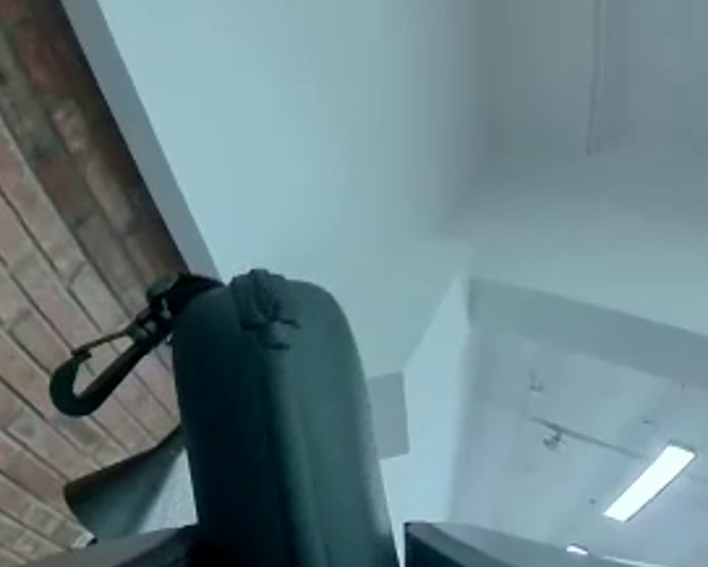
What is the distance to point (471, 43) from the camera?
153.3 centimetres

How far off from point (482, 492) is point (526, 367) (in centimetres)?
218.2

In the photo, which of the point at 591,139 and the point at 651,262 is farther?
the point at 591,139

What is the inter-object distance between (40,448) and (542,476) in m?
3.969

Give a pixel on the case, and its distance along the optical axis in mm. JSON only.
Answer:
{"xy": [280, 526], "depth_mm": 84}

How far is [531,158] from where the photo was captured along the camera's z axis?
6.142 ft

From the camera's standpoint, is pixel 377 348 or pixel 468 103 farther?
pixel 468 103

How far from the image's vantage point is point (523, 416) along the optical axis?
301.4 cm

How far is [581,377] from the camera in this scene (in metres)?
2.520

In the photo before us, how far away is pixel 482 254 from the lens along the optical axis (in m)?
1.387

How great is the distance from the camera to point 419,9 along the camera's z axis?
1.096 metres

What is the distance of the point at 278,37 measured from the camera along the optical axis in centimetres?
65.7

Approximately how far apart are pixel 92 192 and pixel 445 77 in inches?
48.34

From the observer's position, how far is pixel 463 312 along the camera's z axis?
50.46 inches

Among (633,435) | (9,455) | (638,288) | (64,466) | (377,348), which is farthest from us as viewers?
(633,435)

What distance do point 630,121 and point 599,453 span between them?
246.6 centimetres

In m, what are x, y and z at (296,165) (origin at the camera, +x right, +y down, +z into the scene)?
(-0.111, -0.235, 0.772)

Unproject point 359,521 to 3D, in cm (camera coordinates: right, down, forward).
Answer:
(0.2, 6.1, 9.1)
